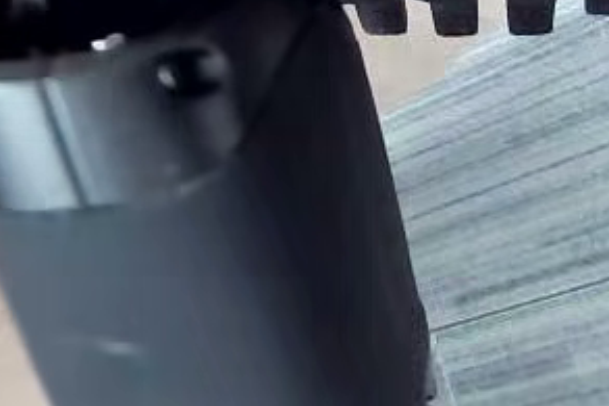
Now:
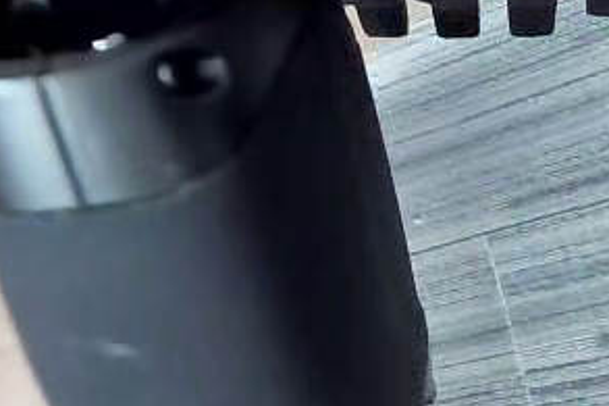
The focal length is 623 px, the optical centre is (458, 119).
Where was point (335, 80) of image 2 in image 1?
on the gripper
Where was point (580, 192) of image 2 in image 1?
[519, 290]
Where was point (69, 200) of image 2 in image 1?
on the gripper
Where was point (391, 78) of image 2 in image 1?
hidden
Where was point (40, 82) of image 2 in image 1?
on the gripper
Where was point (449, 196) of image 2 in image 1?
hidden
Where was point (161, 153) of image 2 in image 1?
on the gripper
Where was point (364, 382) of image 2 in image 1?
on the gripper
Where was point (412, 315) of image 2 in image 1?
on the gripper
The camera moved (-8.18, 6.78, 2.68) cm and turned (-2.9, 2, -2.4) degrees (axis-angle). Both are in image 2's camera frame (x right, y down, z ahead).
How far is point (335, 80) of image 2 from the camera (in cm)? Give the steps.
Same point in image 1: it moves with the camera, so can't triangulate
Depth: about 6.5 cm
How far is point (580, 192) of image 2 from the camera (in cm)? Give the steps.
Same point in image 1: (519, 290)
Lens distortion: small
With the camera's turn undone = (519, 290) rotated by (2.9, -2, 2.4) degrees = (490, 258)
Shift in x = 490 - 580 = -90 px
Pixels from centre = 490 - 458 = 32 px
Depth = (focal length * move right - pixels from centre * move ahead) / shift = (623 * (-8.18) - 32 * 2.68) / (-90) = (-5096.14 - 85.76) / (-90) = -5181.9 / (-90) = 57.6 cm
